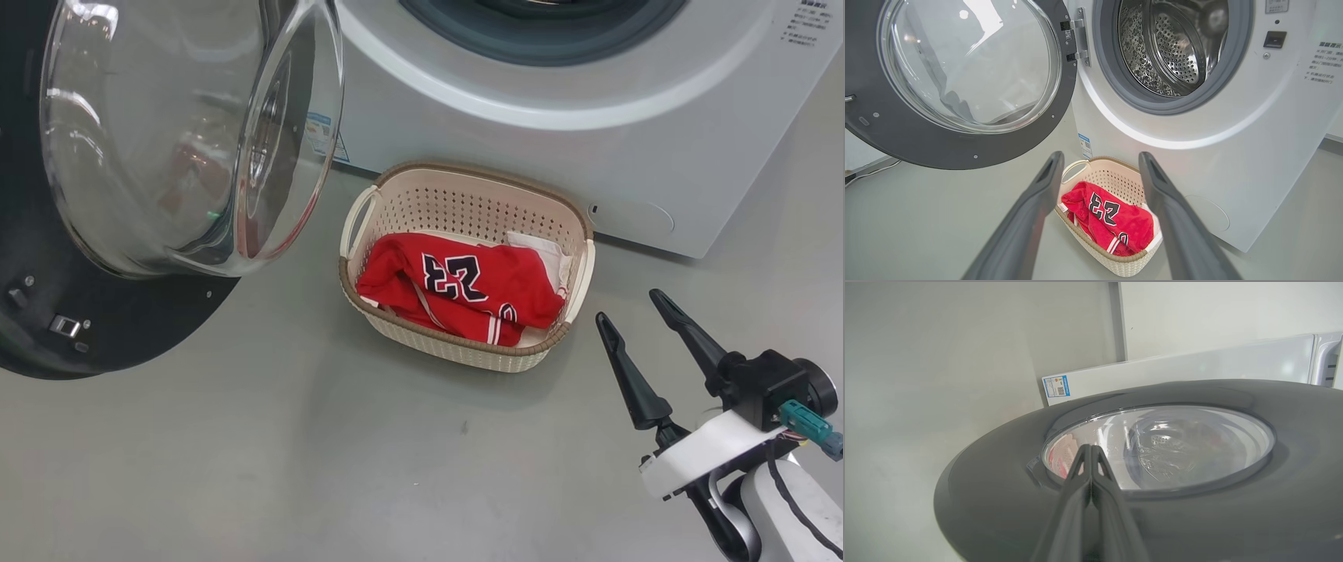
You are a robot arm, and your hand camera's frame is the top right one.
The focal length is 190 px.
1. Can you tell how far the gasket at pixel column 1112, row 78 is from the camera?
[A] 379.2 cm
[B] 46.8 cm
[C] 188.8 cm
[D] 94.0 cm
B
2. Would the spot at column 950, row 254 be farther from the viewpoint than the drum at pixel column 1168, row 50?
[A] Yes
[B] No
B
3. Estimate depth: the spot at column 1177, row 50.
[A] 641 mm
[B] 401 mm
A
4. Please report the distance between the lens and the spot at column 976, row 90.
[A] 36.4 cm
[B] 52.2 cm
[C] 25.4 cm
A
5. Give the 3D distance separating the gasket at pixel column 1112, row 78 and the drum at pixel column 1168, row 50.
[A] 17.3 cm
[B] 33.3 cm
B
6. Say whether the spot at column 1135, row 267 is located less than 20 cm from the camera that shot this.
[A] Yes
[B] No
B
